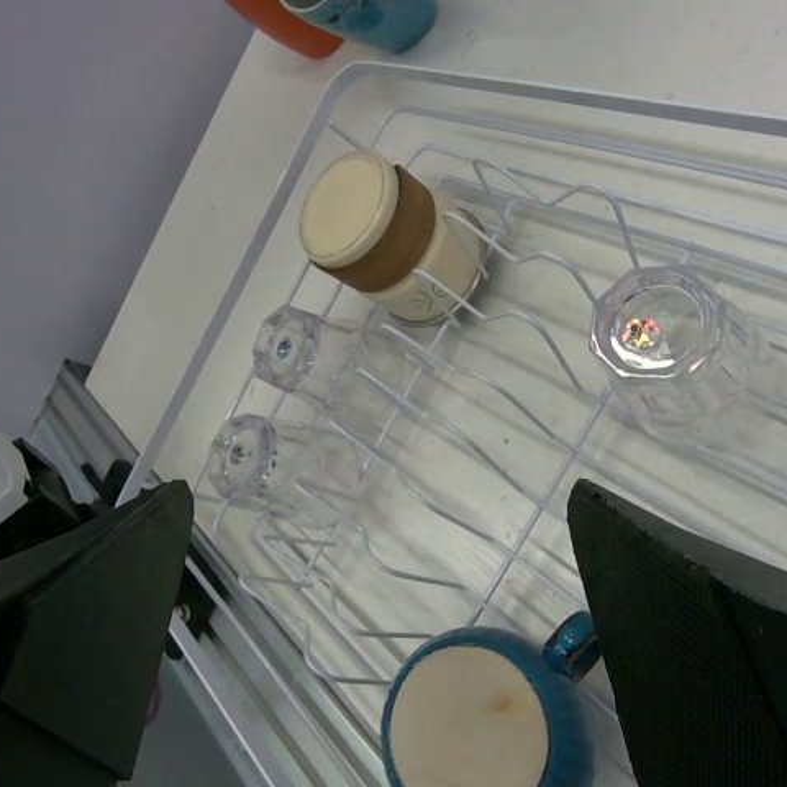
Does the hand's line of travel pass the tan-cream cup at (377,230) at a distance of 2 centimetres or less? no
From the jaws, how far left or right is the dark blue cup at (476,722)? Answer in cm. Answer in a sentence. The left/right displacement of the dark blue cup at (476,722) relative to the tool tip is 3.6 centimetres to the right.
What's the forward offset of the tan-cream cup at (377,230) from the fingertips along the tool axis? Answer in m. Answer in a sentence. The forward distance from the fingertips along the gripper's pointing direction to the tan-cream cup at (377,230) is 0.185 metres.
